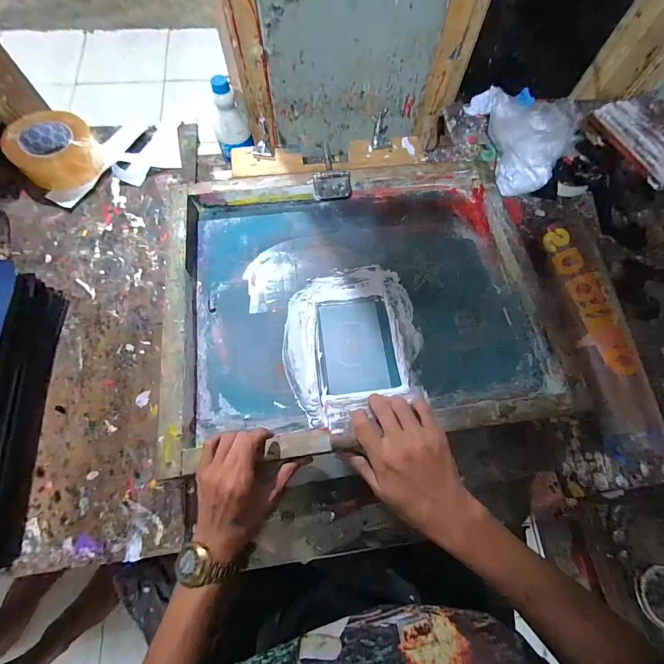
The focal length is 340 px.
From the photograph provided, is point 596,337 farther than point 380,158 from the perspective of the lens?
No

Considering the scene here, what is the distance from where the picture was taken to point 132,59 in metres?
1.493

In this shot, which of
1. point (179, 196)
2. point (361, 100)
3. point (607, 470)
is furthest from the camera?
point (361, 100)

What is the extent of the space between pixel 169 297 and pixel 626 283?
2.404 feet

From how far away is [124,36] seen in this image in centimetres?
156.7

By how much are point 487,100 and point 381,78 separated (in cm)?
22.8

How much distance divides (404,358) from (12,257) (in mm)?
607

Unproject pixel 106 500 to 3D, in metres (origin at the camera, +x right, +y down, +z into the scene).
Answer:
(-0.282, 0.210, 0.446)

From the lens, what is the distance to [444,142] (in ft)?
2.177

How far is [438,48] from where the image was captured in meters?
0.573

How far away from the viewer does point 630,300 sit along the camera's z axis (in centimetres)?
55.8

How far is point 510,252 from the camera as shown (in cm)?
53.1

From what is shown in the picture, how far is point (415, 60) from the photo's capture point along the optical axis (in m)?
0.584

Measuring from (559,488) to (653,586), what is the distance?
40.2 centimetres

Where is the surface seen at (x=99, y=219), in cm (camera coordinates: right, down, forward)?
(-38.3, -18.7, 57.5)

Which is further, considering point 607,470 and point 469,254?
point 469,254

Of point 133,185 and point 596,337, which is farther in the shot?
point 133,185

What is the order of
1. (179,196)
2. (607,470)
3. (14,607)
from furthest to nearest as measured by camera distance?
(14,607) > (179,196) > (607,470)

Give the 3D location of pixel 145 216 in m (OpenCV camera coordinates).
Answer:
(-0.313, -0.195, 0.584)

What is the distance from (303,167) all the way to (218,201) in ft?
0.506

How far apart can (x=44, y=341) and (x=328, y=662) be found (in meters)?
0.512

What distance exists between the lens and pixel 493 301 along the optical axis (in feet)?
1.743

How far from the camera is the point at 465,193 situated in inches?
24.41
